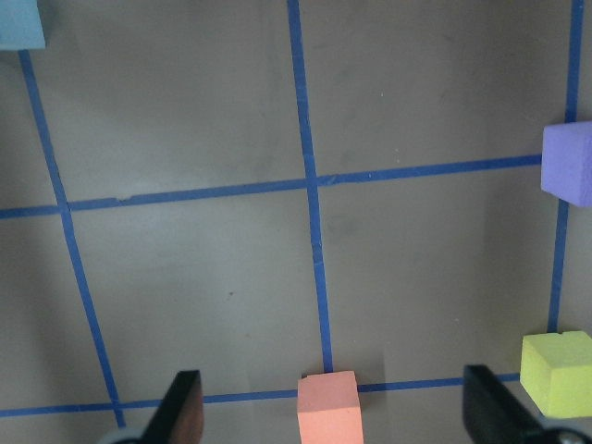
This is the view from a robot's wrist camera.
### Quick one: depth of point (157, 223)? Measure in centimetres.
42.2

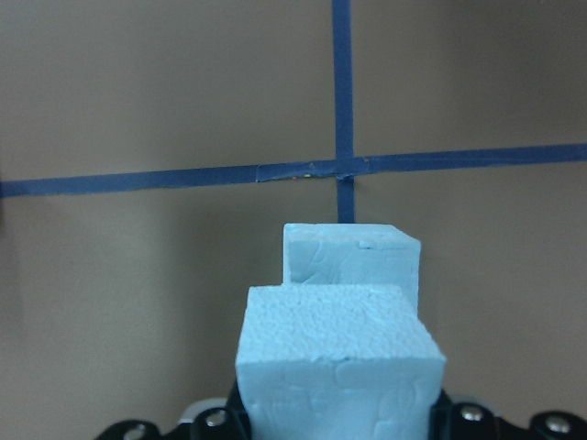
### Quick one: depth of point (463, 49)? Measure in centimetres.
23.1

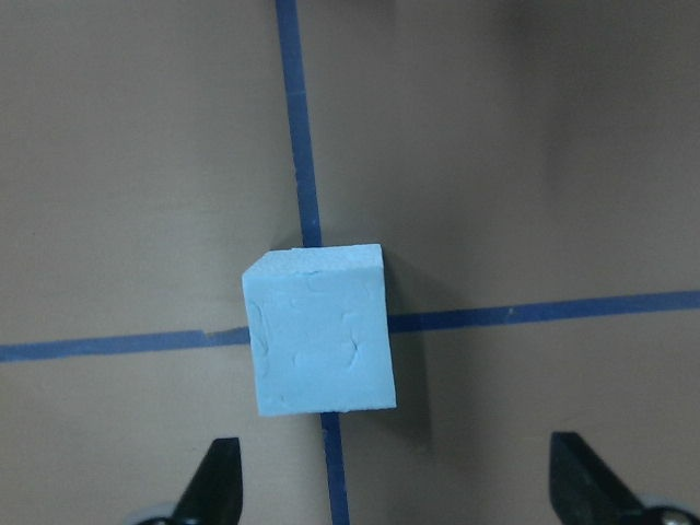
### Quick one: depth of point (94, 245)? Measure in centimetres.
25.3

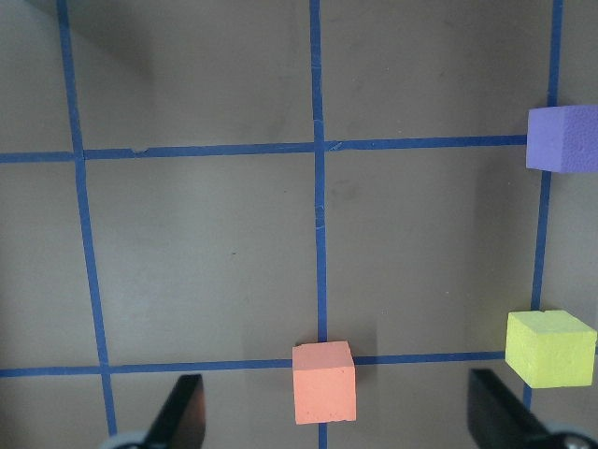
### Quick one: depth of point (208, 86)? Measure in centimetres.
42.8

